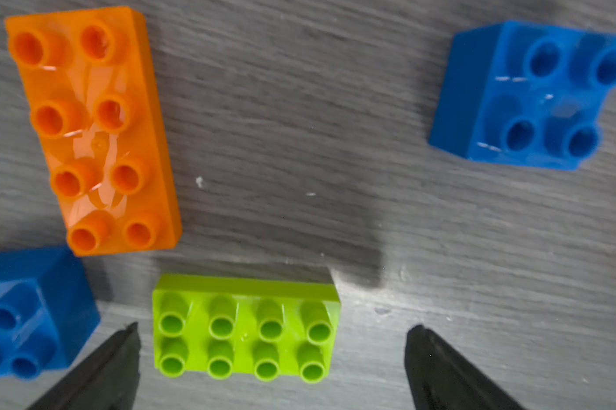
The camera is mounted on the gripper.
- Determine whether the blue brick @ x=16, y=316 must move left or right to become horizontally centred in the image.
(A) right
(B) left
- A
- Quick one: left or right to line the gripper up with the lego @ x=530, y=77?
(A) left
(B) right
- B
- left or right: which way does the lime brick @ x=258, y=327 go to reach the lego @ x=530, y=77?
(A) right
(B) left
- A
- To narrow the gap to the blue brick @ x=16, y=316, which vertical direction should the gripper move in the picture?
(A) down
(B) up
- B
